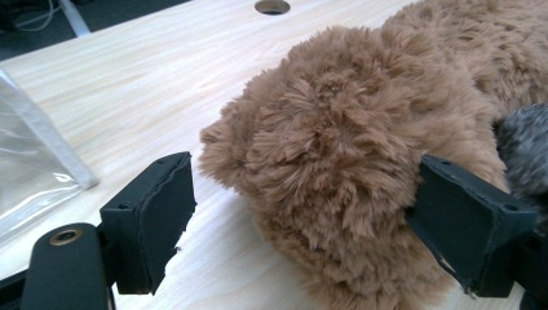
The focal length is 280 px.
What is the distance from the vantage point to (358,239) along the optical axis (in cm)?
9.9

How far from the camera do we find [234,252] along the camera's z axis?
0.18 metres

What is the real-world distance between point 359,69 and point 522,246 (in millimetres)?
71

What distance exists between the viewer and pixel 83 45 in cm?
32.0

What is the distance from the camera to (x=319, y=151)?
0.10m

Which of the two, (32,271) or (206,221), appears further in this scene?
(206,221)

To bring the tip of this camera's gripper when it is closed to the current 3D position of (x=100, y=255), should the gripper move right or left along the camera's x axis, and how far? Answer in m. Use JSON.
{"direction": "left", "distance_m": 0.045}

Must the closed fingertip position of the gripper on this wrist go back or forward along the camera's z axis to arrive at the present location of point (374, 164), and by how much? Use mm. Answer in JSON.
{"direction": "back", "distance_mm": 18}

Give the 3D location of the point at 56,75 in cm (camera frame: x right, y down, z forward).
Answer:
(-22.4, -8.2, 28.7)

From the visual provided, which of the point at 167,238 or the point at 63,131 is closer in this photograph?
the point at 167,238

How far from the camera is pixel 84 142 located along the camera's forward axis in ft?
0.77

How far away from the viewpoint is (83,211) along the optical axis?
198 millimetres

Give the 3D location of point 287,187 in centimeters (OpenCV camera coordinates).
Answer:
(0.5, 1.2, 10.5)

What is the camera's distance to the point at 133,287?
6.9 centimetres

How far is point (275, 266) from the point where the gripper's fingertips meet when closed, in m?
0.09

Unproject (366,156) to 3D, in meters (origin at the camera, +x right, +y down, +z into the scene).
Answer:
(0.032, 0.001, 0.096)

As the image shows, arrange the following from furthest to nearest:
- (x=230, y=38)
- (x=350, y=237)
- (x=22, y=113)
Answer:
(x=230, y=38), (x=22, y=113), (x=350, y=237)

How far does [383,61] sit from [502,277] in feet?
0.25

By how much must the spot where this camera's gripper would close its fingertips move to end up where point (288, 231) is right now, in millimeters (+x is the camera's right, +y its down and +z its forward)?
(-3, 24, 1)

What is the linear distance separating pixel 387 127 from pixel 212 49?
0.901 feet

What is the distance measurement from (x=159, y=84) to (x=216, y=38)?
100 millimetres

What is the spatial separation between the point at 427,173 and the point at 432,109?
0.03m

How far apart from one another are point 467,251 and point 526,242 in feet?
0.04

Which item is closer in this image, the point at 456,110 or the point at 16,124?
the point at 456,110

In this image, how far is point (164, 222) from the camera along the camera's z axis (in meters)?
0.08

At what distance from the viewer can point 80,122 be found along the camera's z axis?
0.25 metres

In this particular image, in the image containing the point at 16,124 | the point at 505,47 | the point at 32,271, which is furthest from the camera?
the point at 16,124
